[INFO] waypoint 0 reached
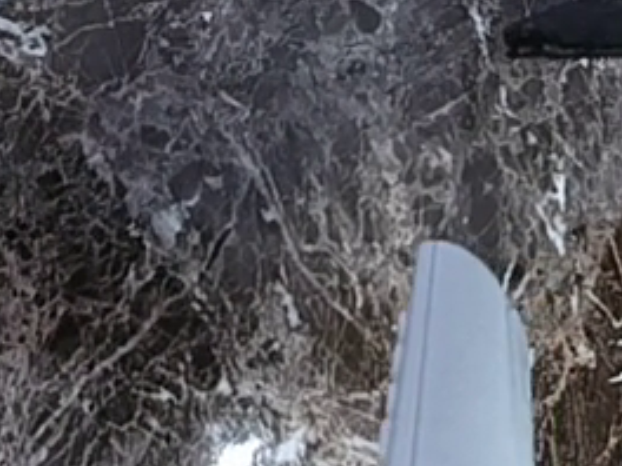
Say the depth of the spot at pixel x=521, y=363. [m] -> 0.128 m
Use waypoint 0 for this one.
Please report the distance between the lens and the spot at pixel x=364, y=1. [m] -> 0.326 m
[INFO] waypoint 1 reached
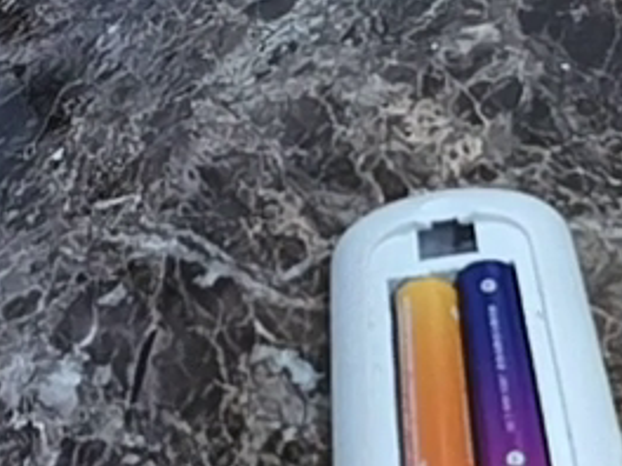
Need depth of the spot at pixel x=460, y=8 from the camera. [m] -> 0.218 m
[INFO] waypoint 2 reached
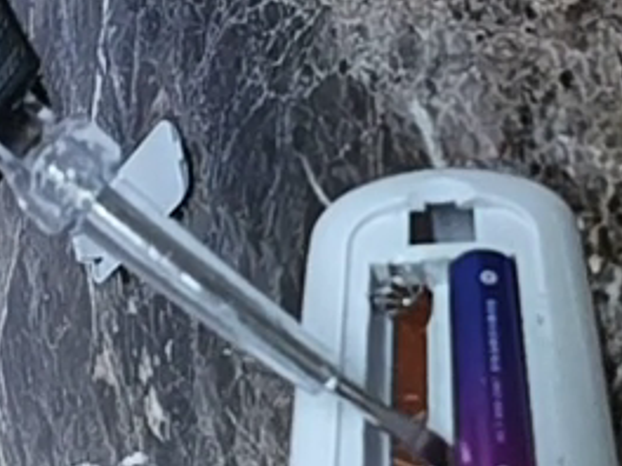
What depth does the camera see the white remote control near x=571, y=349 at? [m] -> 0.104 m
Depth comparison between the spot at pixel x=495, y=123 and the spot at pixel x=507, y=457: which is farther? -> the spot at pixel x=495, y=123
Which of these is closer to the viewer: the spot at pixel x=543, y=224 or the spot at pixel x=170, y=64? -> the spot at pixel x=543, y=224
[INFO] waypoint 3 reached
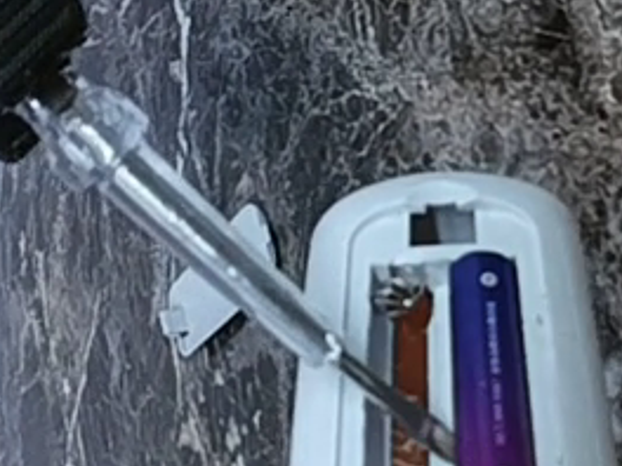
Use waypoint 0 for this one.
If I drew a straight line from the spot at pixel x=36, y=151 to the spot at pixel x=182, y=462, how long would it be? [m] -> 0.099 m
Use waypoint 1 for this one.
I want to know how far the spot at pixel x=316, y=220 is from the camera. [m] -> 0.176 m
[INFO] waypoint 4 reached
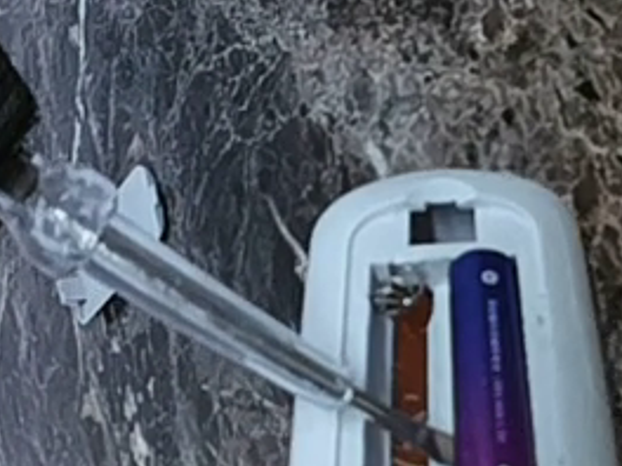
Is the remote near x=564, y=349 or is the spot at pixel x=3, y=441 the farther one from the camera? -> the spot at pixel x=3, y=441
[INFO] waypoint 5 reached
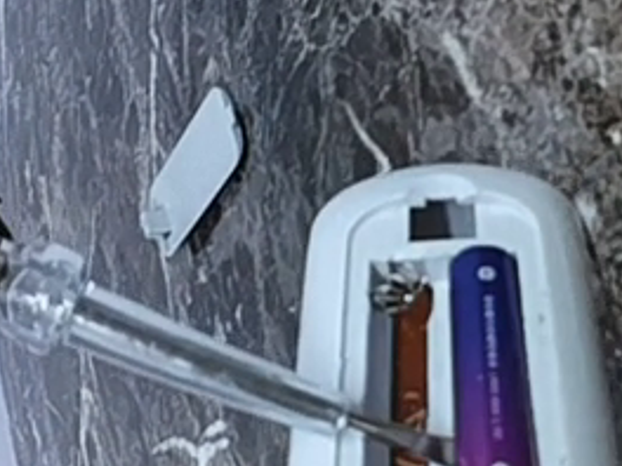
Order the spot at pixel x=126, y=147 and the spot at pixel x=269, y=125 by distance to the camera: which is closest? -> the spot at pixel x=269, y=125
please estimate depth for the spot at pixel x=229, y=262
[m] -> 0.240 m
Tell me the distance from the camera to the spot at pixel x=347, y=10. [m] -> 0.185 m
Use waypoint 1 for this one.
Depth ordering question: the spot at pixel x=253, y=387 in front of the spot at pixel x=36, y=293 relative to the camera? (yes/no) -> yes
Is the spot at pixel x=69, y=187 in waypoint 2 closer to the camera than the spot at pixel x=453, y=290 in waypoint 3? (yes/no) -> yes
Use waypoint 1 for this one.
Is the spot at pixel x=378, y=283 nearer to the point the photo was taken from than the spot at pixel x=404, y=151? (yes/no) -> yes
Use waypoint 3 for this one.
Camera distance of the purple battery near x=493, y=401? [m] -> 0.098 m
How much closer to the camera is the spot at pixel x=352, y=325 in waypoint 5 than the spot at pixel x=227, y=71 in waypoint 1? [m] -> 0.110 m
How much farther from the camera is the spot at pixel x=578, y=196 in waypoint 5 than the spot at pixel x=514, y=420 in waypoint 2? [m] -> 0.036 m
